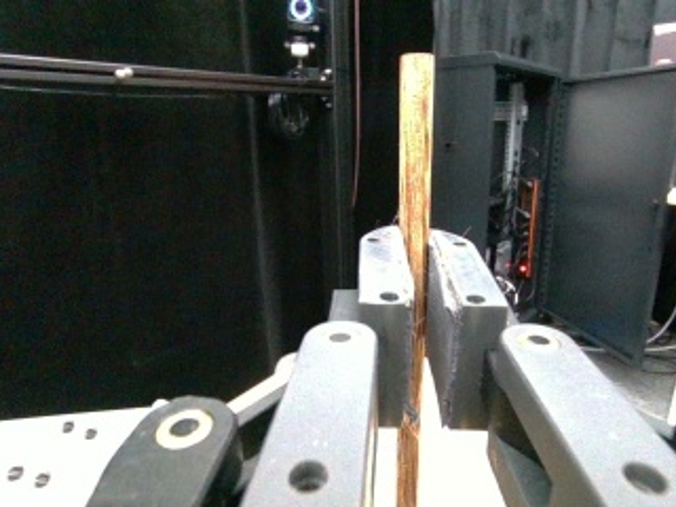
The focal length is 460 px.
> From where the camera stands, is the spot at pixel (x=596, y=239) or the spot at pixel (x=256, y=243) closer?
spot at pixel (x=256, y=243)
> So how far away from us is the spot at pixel (x=560, y=284) in this picture? (in metres)
1.85
> How far is the spot at pixel (x=522, y=87) from me, looking through this camera? (in metres)
1.81
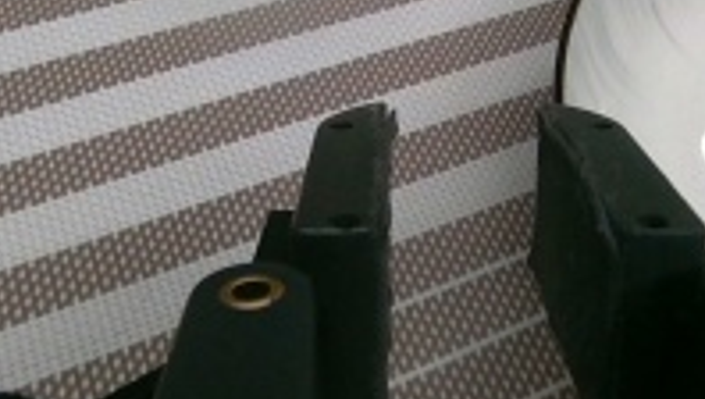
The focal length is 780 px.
> From where the camera stands, is the spot at pixel (x=247, y=233) or the spot at pixel (x=372, y=169) closer?
spot at pixel (x=372, y=169)
> So how far away from us is the mat located at (x=76, y=23) in this picture? (in metres)
0.18
> How far is the spot at pixel (x=129, y=368) from me, looking through this camera? (in metres)
0.14
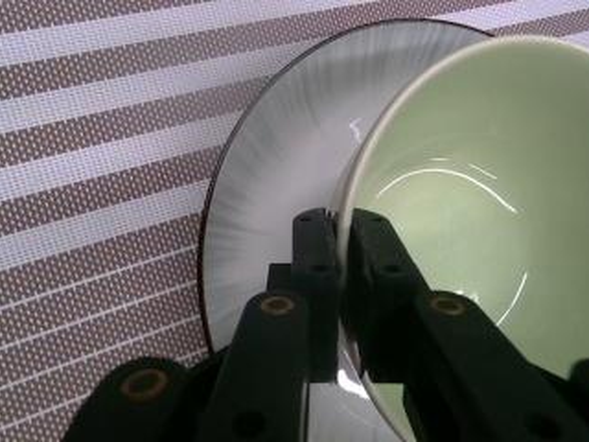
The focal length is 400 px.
> So how far away from us is the green bowl located at (x=516, y=185) in this picture? (in metres)
0.16
> How far is the plate located at (x=277, y=174) from me, looking through this camera? (in metres)
0.15
